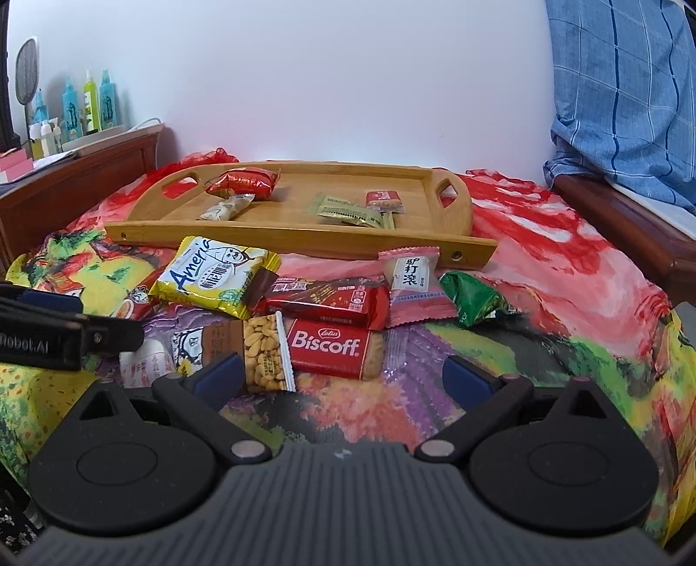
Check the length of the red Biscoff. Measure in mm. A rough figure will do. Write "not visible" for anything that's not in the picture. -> 54 millimetres.
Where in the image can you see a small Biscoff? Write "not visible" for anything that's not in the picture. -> (383, 198)
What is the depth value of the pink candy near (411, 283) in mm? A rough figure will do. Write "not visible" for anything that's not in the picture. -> 204 millimetres.
